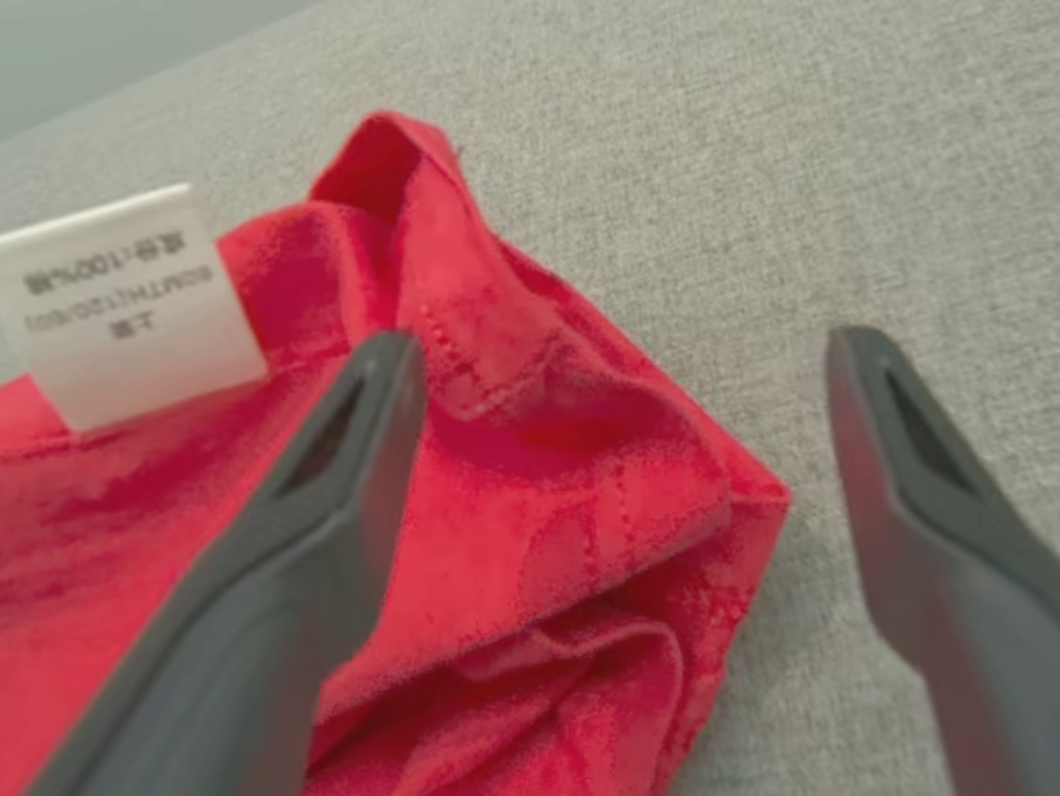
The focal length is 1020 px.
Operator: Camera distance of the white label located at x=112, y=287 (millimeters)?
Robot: Maybe 123 mm.
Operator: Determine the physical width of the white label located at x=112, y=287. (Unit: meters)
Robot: Something like 0.027 m.
